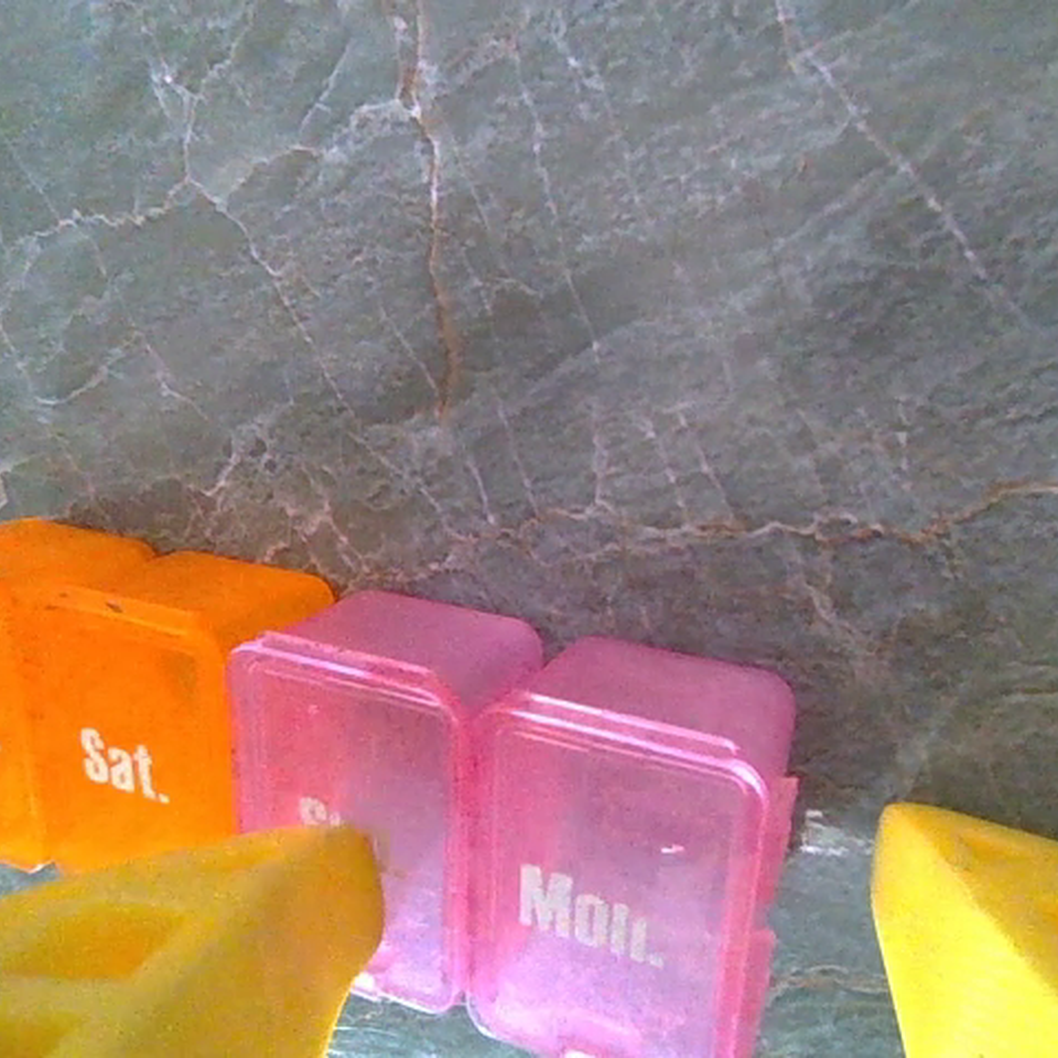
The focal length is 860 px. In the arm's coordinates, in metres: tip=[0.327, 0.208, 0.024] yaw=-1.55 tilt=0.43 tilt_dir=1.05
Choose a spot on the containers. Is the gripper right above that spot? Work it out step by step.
Containers: at (492, 816)
Where the gripper would land: (614, 845)
Error right in the picture ≈ -0.008 m
Error up in the picture ≈ 0.009 m
Picture right, in the arm's axes = (cos(yaw), sin(yaw)) = (cos(-1.55), sin(-1.55)) = (0.021, -1.000)
Picture up, in the arm's axes = (-sin(yaw), cos(yaw)) = (1.000, 0.021)
Move = error right × picture right + error up × picture up = -0.008 × (0.021, -1.000) + 0.009 × (1.000, 0.021) = (0.009, 0.008) m
New position = tip + move = (0.327, 0.208) + (0.009, 0.008) = (0.336, 0.216) m
Length of the move = √(0.009² + 0.008²) = 0.012 m
Lined up (within 0.02 m)? 0.012 < 0.02, so yes
